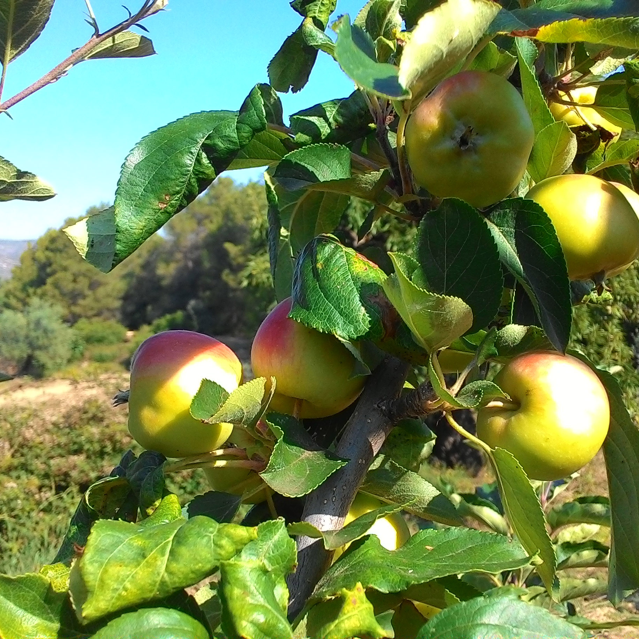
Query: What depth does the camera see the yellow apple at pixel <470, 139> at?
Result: 40.0 cm.
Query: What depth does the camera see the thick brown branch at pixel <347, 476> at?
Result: 43.6 cm.
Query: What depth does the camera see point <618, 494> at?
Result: 47.4 cm.
